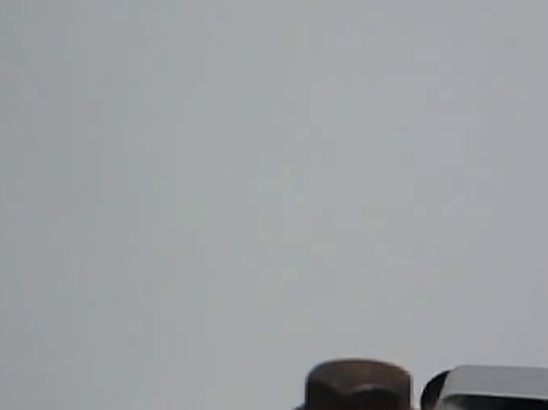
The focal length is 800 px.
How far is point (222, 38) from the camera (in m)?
0.626
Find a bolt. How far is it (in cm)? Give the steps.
Location: (352, 392)
Endpoints: (305, 395), (411, 395)
Span in the image = 411 - 305 = 106 px
Actual span ≈ 1.4 cm
Distance from the camera = focal length · actual span / span in the image = 800 · 1.4 / 106 = 10.6 cm
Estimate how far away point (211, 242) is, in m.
0.671
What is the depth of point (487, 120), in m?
0.580
